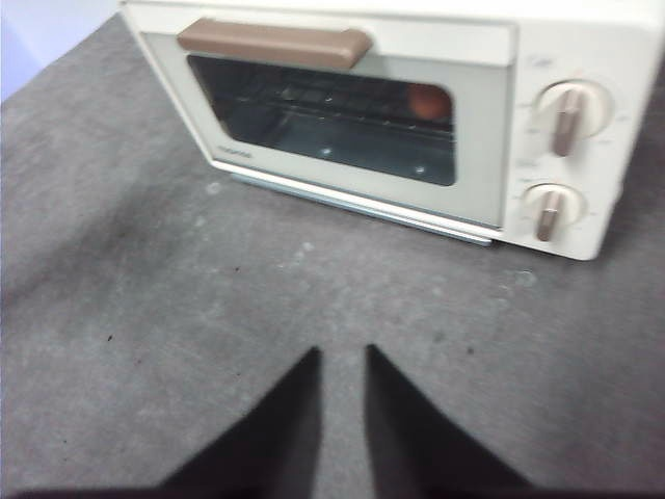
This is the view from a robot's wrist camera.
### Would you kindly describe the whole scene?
A white toaster oven with a brown handle and two dials sits on a dark grey, speckled surface, with its door closed. A rounded reddish-orange item shows through the door's window. Two blurry dark gripper fingers reach in from the bottom edge, and the surface between them and the oven is mostly bare.

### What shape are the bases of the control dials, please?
Round, like discs.

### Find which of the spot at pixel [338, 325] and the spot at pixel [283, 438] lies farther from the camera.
the spot at pixel [338, 325]

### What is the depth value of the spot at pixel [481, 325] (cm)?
34.9 centimeters

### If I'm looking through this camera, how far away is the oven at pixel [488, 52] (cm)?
24.7 centimeters

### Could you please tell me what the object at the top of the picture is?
It is a toaster oven.

